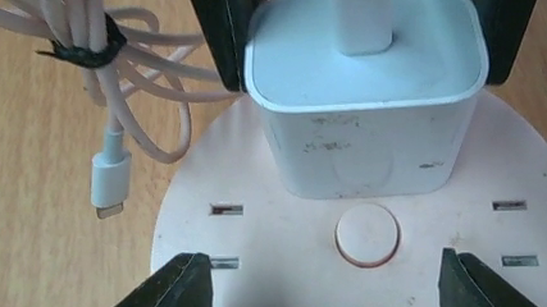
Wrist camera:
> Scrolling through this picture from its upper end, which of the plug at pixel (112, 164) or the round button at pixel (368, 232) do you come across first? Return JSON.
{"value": "the plug"}
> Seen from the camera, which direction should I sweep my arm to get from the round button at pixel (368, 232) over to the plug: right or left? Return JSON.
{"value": "left"}
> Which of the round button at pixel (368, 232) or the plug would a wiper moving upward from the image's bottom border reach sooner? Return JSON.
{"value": "the round button"}
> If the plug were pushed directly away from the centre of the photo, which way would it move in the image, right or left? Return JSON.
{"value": "left"}
